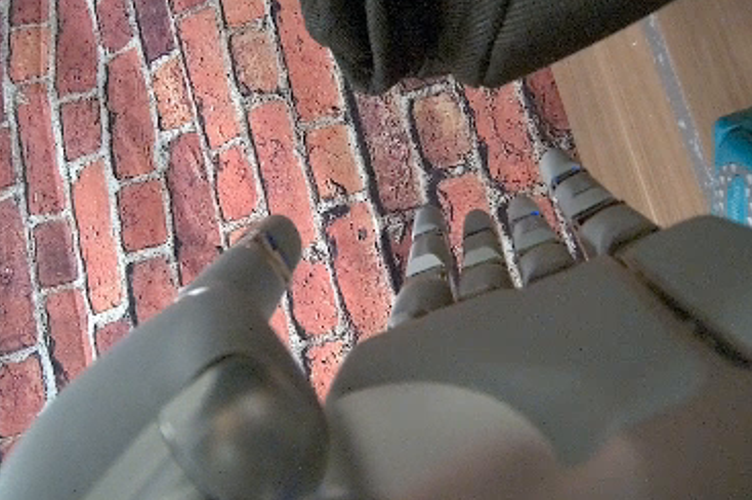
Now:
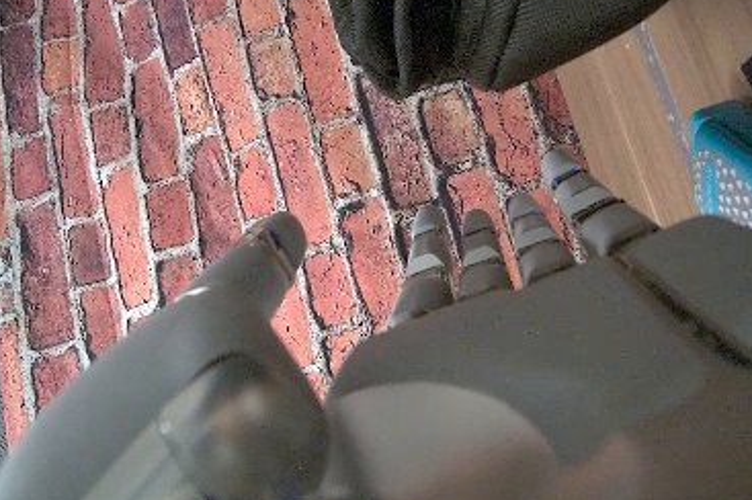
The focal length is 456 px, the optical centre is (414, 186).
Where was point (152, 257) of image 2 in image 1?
[122, 258]
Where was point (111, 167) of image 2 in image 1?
[80, 161]
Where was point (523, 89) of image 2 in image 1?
[518, 90]
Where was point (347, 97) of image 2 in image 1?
[334, 95]
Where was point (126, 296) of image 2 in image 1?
[93, 299]
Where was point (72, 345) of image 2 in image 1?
[34, 351]
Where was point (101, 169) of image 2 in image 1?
[70, 163]
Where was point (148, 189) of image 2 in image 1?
[120, 186]
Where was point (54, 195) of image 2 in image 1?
[18, 191]
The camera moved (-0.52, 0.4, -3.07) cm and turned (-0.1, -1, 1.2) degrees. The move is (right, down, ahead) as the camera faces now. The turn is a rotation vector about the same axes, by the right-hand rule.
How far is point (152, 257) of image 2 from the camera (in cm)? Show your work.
In image 1: (122, 258)
Lens distortion: small
Corrected for the turn = (122, 258) rotated by (0.1, 1, -1.2) degrees = (135, 262)
Shift in x = 135 - 152 = -17 px
Pixels from centre = 135 - 414 = -279 px
Depth = (focal length × move right - pixels from centre × move ahead) / shift = (456 × (-0.52) - (-279) × (-3.07)) / (-17) = (-237.12 - 856.53) / (-17) = -1093.65 / (-17) = 64.3 cm
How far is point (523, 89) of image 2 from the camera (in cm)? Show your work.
In image 1: (518, 90)
Lens distortion: small, but non-square pixels can throw off triangulation
Estimated depth ≈ 57.4 cm
